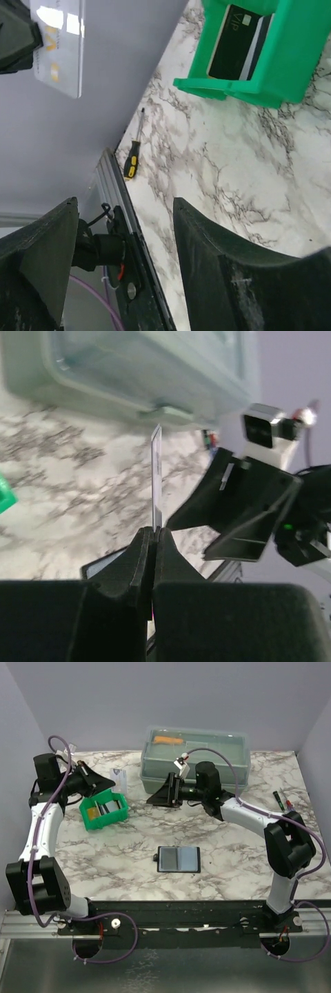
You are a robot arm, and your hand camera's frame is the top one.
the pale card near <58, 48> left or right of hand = Left
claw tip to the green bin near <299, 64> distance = 23.0 centimetres
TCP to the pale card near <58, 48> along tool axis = 9.2 centimetres
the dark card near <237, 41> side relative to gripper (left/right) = Right
